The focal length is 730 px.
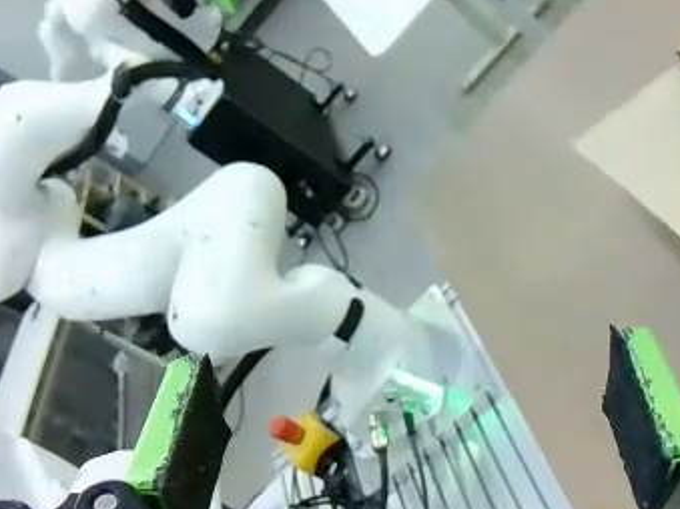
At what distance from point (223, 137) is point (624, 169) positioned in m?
2.137

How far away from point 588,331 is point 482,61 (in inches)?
94.79

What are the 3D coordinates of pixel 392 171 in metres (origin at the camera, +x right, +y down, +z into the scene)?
(0.213, -0.340, 2.984)

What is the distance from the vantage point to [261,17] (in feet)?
18.615

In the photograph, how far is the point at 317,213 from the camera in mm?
2886

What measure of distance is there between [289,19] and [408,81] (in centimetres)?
218.7

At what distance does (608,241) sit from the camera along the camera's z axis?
0.693 metres

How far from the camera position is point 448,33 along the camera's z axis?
323.2 cm

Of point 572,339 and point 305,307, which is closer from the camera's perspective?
point 572,339

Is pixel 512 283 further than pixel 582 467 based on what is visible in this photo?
Yes

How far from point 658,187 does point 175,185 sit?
4.126 m

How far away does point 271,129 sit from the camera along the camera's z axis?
8.578 feet

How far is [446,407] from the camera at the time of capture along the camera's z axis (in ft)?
3.028

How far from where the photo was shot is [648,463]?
0.360ft

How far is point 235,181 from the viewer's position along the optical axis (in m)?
0.829

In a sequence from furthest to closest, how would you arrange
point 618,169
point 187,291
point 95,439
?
point 95,439 → point 187,291 → point 618,169

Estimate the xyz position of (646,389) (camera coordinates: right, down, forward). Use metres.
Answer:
(0.052, 0.024, 0.116)

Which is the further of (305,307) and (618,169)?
(305,307)

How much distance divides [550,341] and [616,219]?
5.52 inches

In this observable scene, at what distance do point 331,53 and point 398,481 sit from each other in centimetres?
355.5

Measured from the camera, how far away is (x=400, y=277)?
2.552 m

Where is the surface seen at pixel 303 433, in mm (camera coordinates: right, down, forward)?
(-55, 265, 1059)

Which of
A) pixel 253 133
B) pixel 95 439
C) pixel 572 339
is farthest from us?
pixel 95 439
